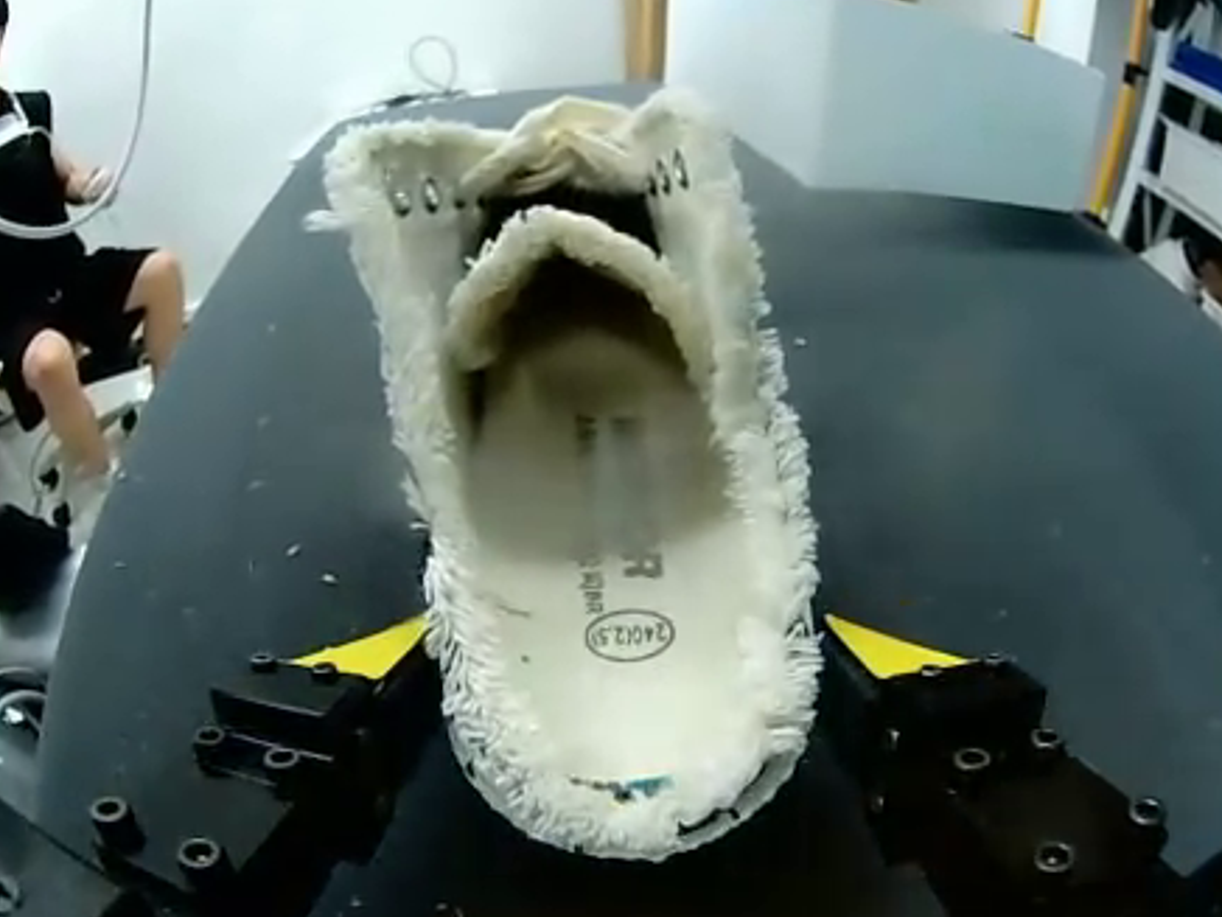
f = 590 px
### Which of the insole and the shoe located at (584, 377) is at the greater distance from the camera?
The shoe

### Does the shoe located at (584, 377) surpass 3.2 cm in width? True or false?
True

